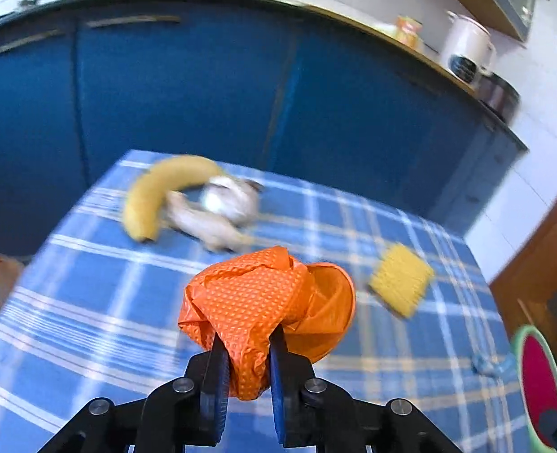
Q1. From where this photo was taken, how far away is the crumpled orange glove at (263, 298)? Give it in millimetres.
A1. Roughly 111 mm

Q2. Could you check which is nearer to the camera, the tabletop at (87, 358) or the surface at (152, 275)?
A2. The tabletop at (87, 358)

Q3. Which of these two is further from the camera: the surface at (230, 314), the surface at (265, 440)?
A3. The surface at (265, 440)

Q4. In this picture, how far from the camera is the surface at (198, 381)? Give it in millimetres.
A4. Roughly 75 mm

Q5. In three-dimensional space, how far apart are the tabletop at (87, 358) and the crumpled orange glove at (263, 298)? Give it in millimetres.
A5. Roughly 136 mm

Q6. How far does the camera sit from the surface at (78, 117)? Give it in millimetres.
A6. Roughly 372 mm

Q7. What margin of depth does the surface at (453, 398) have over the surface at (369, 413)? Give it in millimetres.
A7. Roughly 114 mm

